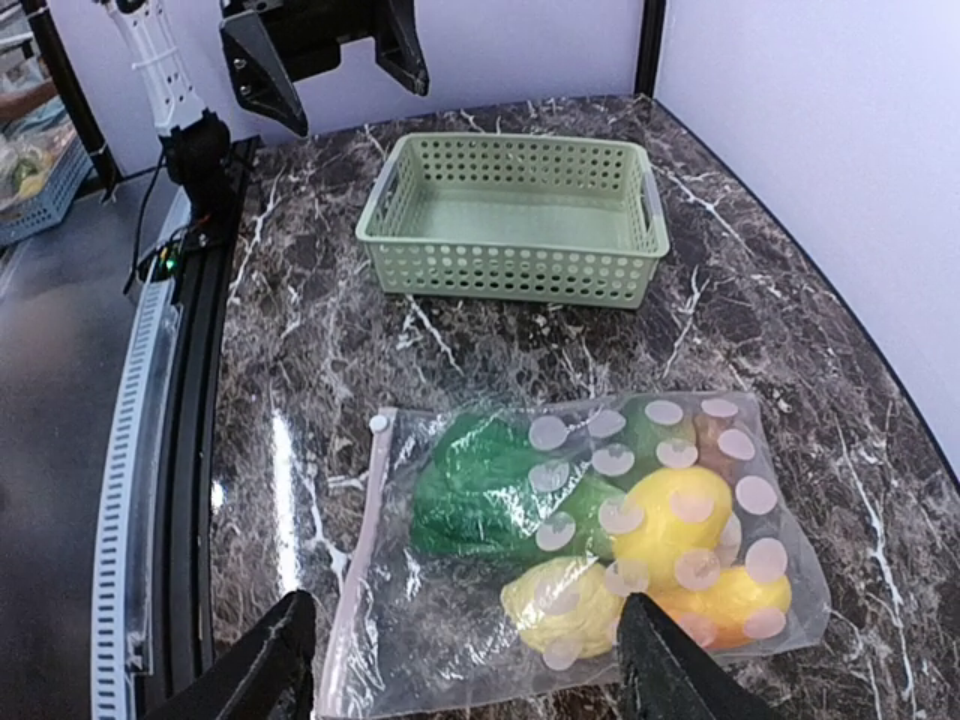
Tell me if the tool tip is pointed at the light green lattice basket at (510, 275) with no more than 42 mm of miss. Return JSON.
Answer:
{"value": false}
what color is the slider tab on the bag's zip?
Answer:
white
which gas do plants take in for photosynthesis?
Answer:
carbon dioxide
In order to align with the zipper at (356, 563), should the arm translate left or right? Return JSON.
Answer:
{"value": "left"}
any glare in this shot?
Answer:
Yes, there are bright reflections on the shiny marbled surface and on the plastic bag.
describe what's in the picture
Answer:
A clear dotted zip bag of what looks like toy produce lies on a dark marbled tabletop in front of an empty plastic basket, with black gripper jaws at the bottom edge and robot arm parts at the top left.
